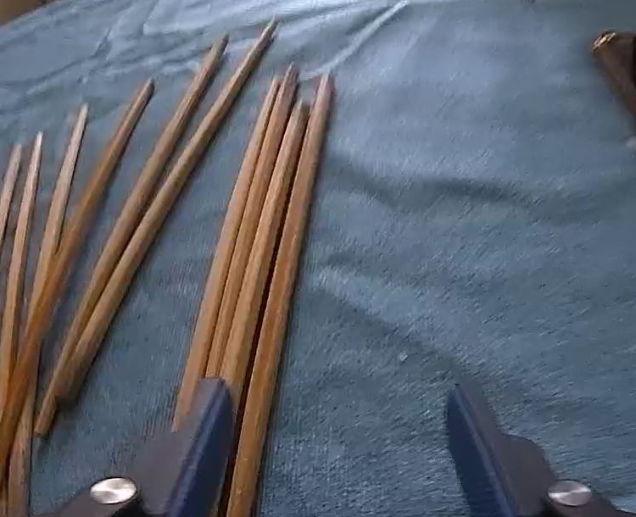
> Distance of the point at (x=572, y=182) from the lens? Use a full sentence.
The point at (x=572, y=182) has a depth from the camera of 17.7 centimetres.
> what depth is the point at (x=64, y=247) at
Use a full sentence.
Seen from the camera, the point at (x=64, y=247) lies at a depth of 21.5 centimetres.
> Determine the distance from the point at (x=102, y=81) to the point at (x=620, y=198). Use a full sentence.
The distance separating the point at (x=102, y=81) and the point at (x=620, y=198) is roughly 31.3 centimetres.
